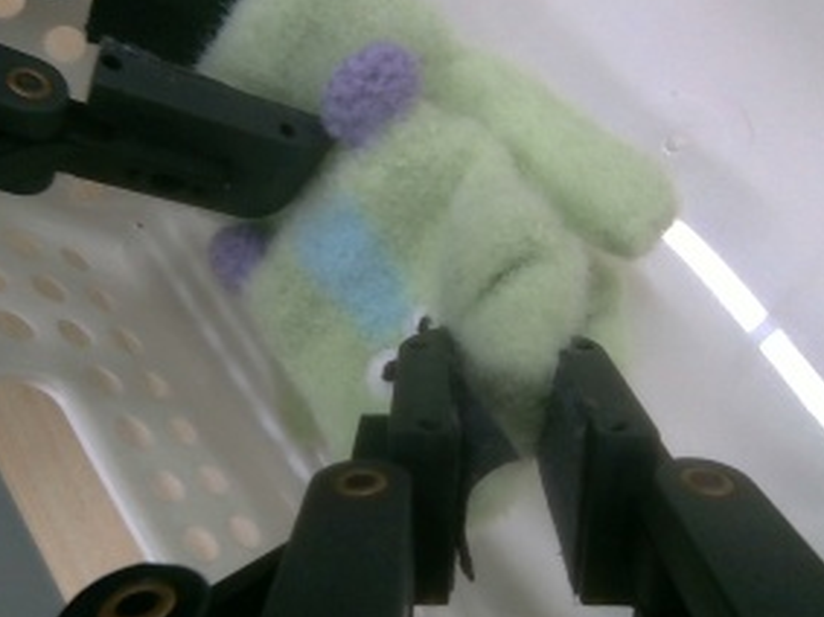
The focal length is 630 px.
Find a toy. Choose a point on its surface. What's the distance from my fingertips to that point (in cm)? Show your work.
Where the fingertips would meet: pixel (485, 386), depth ≈ 11.2 cm
Toy: pixel (461, 234), depth ≈ 9.7 cm
Forward = object depth - fingertip depth = 9.7 - 11.2 = -1.5 cm
Right of the fingertips ≈ -0.5 cm
Down from the fingertips ≈ -2.4 cm
Total distance = √(forward² + right² + down²) = √((-1.5)² + (-0.5)² + (-2.4)²) = 2.9 cm
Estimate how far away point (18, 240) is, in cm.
16.9
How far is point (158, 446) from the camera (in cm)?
15.7
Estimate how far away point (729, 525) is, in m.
0.060
